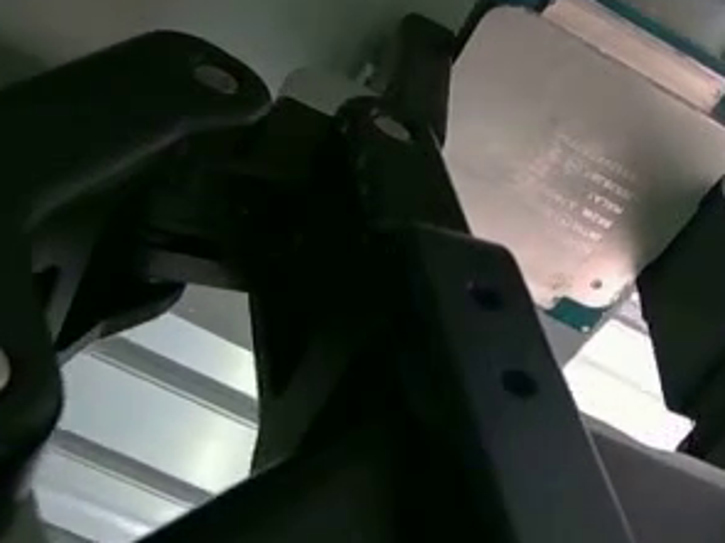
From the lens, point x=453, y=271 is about 8.7 centimetres away.
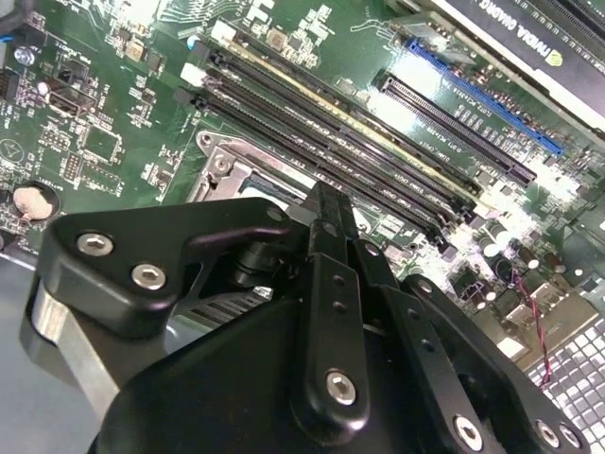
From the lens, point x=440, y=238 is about 19.8 centimetres away.
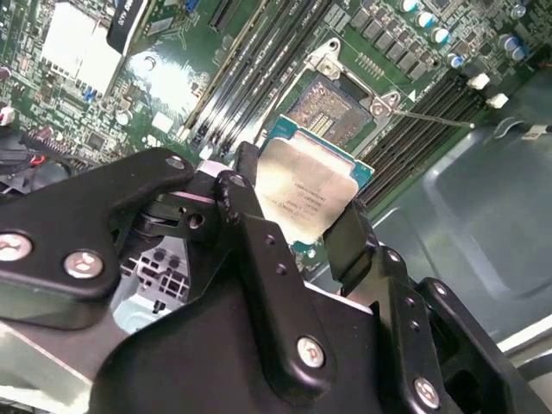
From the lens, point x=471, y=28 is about 21.5 centimetres away.
